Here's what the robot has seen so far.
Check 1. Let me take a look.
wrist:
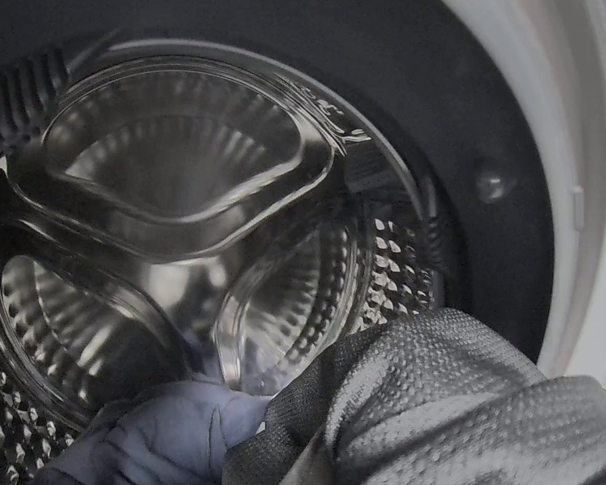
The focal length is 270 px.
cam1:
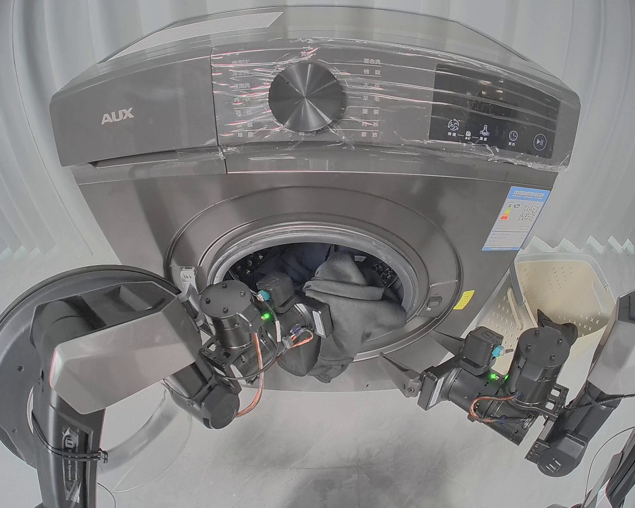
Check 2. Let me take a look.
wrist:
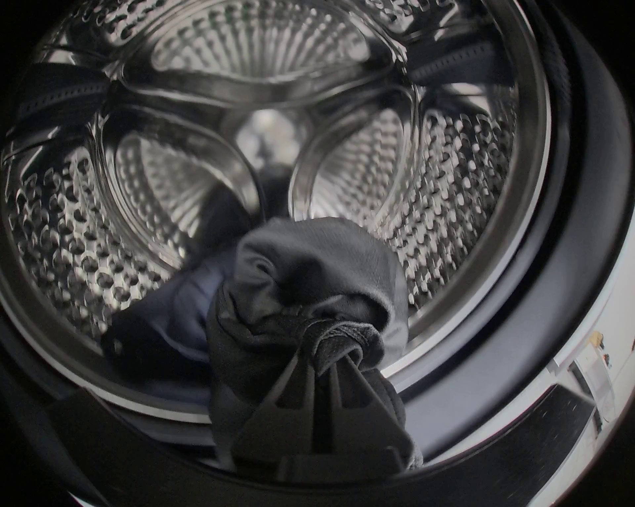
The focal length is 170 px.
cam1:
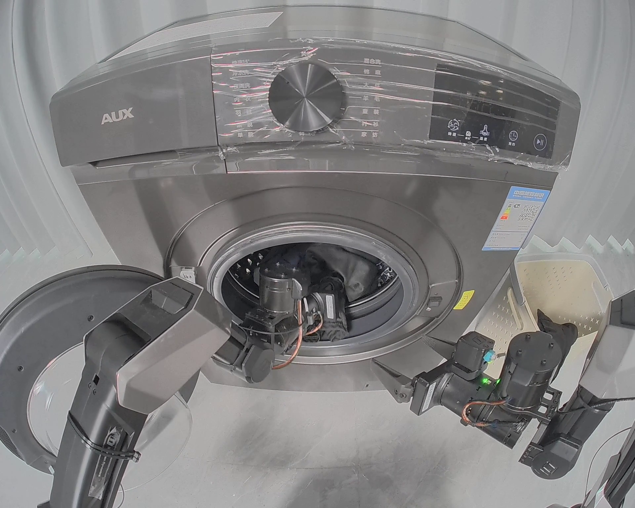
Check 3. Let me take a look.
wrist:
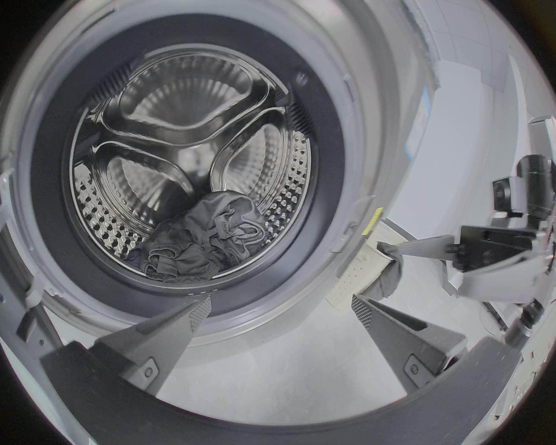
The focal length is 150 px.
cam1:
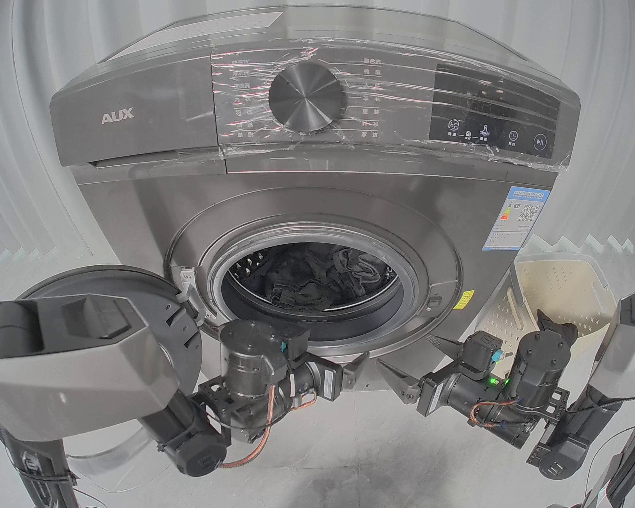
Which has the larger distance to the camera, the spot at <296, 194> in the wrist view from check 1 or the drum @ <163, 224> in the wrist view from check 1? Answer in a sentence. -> The spot at <296, 194> in the wrist view from check 1 sits farther back.
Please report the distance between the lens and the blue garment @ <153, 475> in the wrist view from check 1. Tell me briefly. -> 18.4 centimeters or so.
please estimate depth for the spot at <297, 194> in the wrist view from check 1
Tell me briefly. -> Maybe 35.7 centimeters.
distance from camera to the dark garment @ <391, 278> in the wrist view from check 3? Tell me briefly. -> Estimated at 41.4 centimeters.
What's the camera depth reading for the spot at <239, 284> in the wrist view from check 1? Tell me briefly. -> Close to 31.9 centimeters.
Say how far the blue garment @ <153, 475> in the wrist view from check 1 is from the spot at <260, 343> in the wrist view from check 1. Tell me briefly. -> Looks like 20.8 centimeters.
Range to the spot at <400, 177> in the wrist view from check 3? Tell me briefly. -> About 20.0 centimeters from the camera.
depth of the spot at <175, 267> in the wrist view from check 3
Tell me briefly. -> Maybe 20.1 centimeters.
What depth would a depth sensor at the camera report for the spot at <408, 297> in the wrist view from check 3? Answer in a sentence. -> The depth is 76.5 centimeters.
